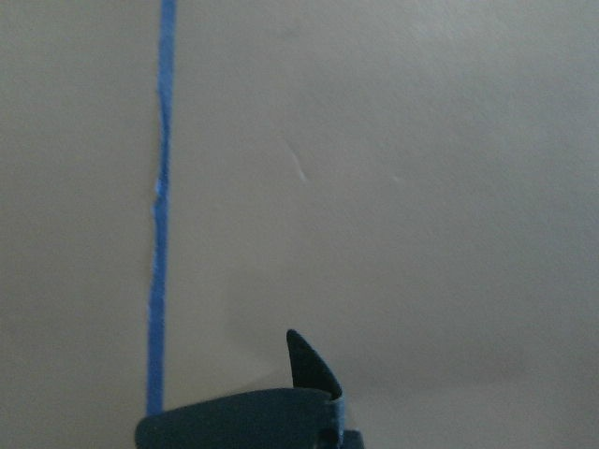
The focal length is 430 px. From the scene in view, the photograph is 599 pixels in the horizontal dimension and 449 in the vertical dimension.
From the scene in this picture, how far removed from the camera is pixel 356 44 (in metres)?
0.210

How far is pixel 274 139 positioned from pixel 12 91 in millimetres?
174

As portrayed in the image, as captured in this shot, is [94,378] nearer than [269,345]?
No

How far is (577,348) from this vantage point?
0.178 metres

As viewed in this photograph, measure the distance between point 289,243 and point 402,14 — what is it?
12.2cm

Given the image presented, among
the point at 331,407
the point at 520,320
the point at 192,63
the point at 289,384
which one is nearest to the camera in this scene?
the point at 331,407

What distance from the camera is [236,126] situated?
0.735 feet

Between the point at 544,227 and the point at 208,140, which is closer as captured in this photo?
the point at 544,227

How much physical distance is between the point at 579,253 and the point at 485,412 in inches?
3.07

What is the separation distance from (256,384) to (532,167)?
16.1 centimetres

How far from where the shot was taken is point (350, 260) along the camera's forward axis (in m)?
0.204

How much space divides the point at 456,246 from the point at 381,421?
0.086 metres

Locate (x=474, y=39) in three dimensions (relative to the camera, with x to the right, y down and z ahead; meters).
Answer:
(0.079, -0.083, 0.196)

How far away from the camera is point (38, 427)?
0.243 m

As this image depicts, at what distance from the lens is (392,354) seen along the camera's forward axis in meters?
0.197

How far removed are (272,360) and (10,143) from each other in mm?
206

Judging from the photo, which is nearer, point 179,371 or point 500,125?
point 500,125

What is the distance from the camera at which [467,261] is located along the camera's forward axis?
19.1 centimetres

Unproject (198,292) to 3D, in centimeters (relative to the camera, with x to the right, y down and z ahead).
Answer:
(-5.2, 3.6, 22.3)

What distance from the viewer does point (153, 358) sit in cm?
22.8

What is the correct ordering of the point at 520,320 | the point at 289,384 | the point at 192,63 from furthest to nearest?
1. the point at 192,63
2. the point at 289,384
3. the point at 520,320

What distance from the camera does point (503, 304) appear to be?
0.186 metres

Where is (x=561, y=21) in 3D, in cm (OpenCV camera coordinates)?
(11.3, -8.8, 18.8)
